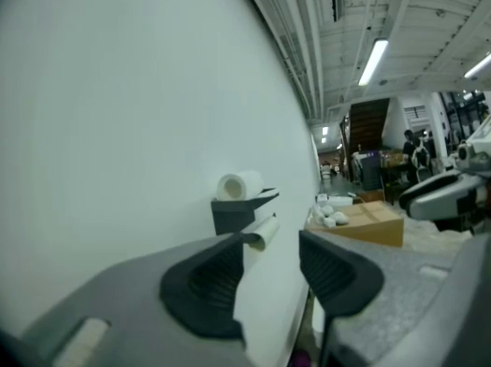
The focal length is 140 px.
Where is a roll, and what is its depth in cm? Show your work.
Position in the image: (241, 186)
Edges: (239, 172), (239, 200)
Apparent span = 200 - 172 = 28 px
Real span: about 5.2 cm
Distance = focal length * real span / apparent span = 140 * 5.2 / 28 = 26.0 cm
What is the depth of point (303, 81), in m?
2.078
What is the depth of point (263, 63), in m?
0.774
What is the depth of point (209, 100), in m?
0.292
